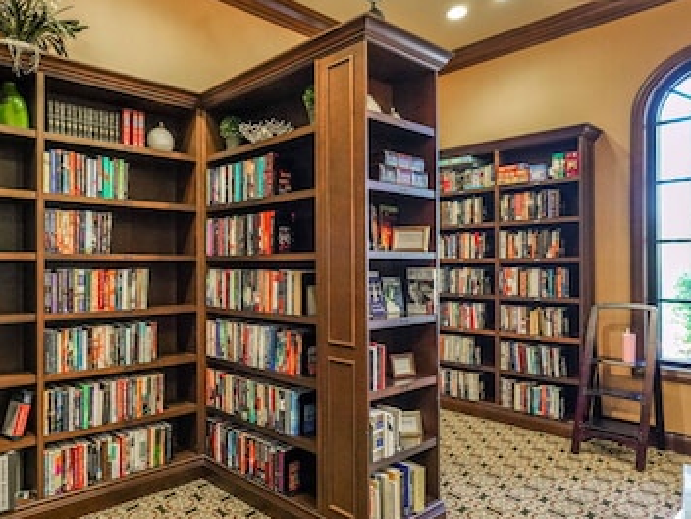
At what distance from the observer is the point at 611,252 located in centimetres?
448

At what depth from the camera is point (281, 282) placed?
2717 mm

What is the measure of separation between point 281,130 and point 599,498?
283cm

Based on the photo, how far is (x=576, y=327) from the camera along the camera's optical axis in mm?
4438

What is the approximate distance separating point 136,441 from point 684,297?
4.11m

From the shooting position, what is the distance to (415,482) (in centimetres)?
260

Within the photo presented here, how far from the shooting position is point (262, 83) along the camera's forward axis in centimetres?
277

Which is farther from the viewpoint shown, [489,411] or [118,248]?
[489,411]

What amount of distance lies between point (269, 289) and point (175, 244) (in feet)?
2.94

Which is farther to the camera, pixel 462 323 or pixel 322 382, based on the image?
pixel 462 323

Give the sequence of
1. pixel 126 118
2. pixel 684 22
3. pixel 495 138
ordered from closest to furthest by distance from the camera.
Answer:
pixel 126 118
pixel 684 22
pixel 495 138

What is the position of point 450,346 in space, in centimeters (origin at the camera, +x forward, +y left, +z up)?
(491, -92, -81)

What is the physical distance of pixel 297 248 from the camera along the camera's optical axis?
2901mm

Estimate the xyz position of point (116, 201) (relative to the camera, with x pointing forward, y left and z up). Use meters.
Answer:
(2.67, 1.32, 0.33)

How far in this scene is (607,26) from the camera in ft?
14.8

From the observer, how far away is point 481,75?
17.3 ft

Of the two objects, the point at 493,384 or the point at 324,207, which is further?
the point at 493,384

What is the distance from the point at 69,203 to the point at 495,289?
3.53m

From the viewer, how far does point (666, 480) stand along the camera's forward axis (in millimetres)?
3549

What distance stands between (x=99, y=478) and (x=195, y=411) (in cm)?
69

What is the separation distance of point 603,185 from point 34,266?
431 centimetres

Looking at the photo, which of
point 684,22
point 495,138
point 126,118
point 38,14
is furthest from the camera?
point 495,138

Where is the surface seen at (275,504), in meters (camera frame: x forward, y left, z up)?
(2.68, 0.40, -1.32)
